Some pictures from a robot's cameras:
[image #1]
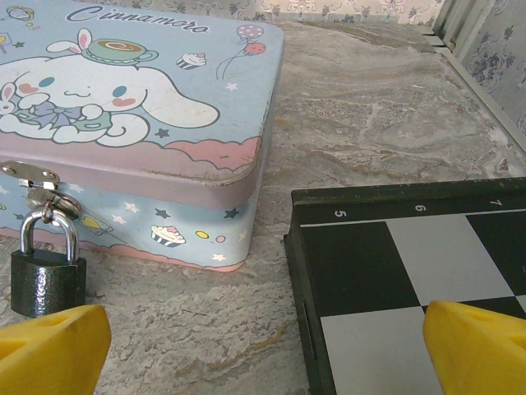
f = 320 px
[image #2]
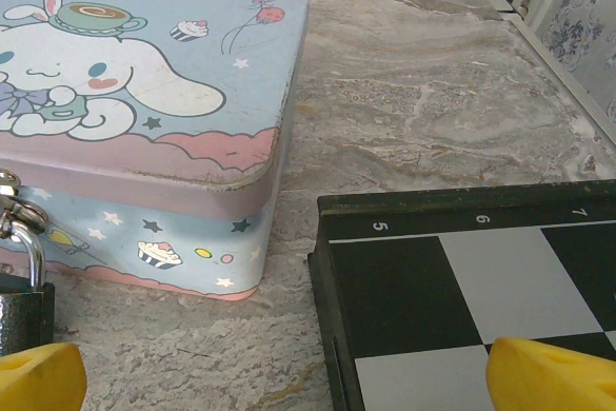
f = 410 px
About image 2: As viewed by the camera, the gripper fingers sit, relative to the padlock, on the right.
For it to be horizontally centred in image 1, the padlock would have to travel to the right.
